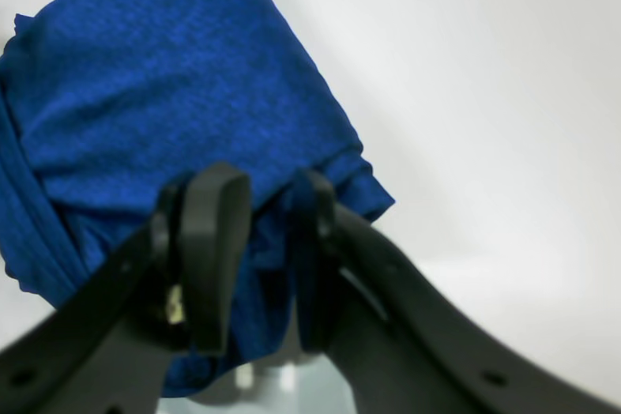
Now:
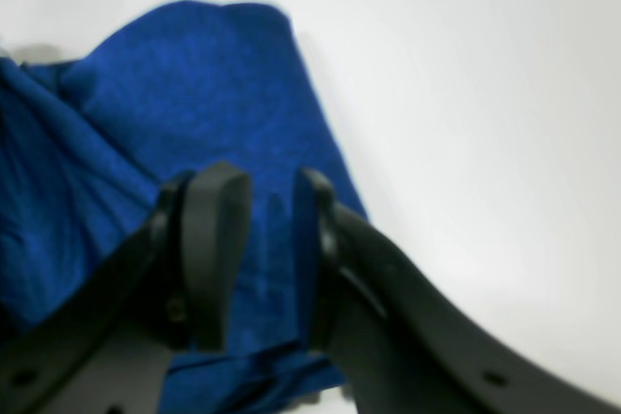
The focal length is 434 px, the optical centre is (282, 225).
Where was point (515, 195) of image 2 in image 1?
[501, 56]
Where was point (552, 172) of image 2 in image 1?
[537, 27]
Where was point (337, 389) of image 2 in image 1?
hidden
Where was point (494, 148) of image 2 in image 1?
[474, 14]
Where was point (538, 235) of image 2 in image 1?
[530, 92]
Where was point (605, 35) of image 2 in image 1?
out of view
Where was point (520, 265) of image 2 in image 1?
[515, 125]
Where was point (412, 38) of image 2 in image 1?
out of view
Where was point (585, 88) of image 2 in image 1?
out of view
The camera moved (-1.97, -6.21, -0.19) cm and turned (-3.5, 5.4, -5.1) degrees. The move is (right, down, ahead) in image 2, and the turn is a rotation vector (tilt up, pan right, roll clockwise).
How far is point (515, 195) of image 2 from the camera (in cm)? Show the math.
Match in image 1: (501, 56)
Lens distortion: small
With the camera's turn undone = (501, 56) rotated by (3.5, -5.4, 5.1) degrees = (471, 51)
Disparity in y = 51 - 195 = -144 px
Pixels from centre = 51 - 225 = -174 px
Depth = (focal length × move down - pixels from centre × move ahead) / disparity = (434 × (-6.21) - (-174) × (-0.19)) / (-144) = (-2695.14 - 33.06) / (-144) = -2728.2 / (-144) = 18.9 cm
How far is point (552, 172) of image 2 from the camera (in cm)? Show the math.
Match in image 1: (537, 27)
Lens distortion: small
With the camera's turn undone = (537, 27) rotated by (3.5, -5.4, 5.1) degrees = (508, 27)
Disparity in y = 27 - 172 = -145 px
Pixels from centre = 27 - 225 = -198 px
Depth = (focal length × move down - pixels from centre × move ahead) / disparity = (434 × (-6.21) - (-198) × (-0.19)) / (-145) = (-2695.14 - 37.62) / (-145) = -2732.76 / (-145) = 18.8 cm
